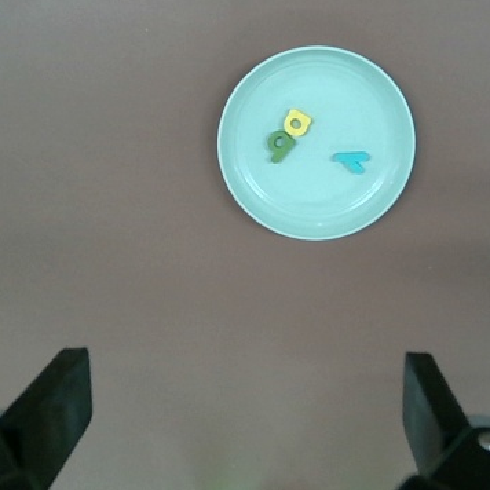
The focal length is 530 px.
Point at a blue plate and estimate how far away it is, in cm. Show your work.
Pixel: (313, 196)
Opposite edges: (218, 143), (414, 143)
Size in the image = 414 - 218 = 196 px
True size ~ 19.8 cm
Distance from the camera = focal length * true size / size in the image = 530 * 19.8 / 196 = 53.5 cm
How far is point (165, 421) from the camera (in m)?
0.646
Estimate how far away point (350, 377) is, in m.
0.625
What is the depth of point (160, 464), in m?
0.660
